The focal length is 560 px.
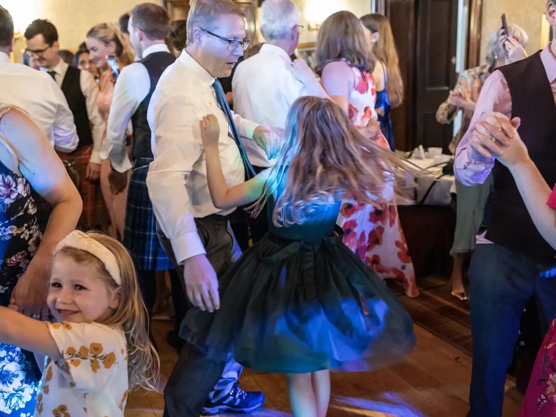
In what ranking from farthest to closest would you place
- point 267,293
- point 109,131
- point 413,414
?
point 109,131 > point 413,414 > point 267,293

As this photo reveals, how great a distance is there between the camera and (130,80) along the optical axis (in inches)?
115

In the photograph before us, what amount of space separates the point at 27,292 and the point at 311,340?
31.8 inches

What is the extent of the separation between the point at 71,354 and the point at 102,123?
2.94 meters

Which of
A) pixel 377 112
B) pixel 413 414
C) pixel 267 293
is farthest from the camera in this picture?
pixel 377 112

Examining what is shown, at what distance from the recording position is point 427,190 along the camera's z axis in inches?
156

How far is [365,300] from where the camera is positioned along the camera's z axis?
1772 mm

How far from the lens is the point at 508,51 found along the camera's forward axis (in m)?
2.62

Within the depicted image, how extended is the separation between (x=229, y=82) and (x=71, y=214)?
225cm

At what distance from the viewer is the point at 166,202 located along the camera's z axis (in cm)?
170

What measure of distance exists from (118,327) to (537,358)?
110 cm

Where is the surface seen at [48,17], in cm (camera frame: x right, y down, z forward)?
(-302, -252, 749)

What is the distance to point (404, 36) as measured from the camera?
6231 millimetres

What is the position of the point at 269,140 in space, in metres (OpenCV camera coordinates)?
(-0.03, -0.27, 2.27)

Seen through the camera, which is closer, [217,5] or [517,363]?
[217,5]

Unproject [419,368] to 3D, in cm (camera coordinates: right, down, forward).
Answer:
(69, 79, 274)

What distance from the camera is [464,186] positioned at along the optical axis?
3534mm

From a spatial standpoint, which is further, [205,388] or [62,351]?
[205,388]

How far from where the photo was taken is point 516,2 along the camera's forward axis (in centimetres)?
468

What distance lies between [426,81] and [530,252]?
16.1ft

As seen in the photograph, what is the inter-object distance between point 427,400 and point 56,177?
182 centimetres

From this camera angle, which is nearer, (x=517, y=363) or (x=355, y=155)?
(x=355, y=155)

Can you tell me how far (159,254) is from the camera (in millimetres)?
2906
